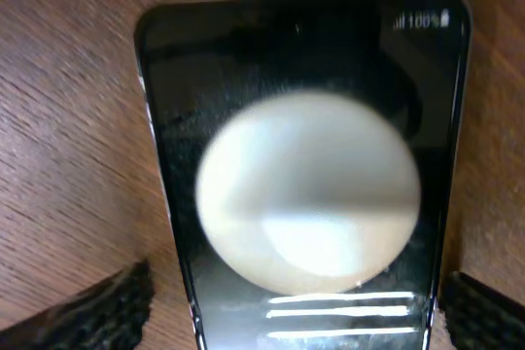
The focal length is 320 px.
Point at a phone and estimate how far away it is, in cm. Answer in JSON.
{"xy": [229, 52], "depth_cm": 7.3}
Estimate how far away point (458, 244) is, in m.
0.10
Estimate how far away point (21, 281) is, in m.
0.10
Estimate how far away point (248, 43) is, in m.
0.07
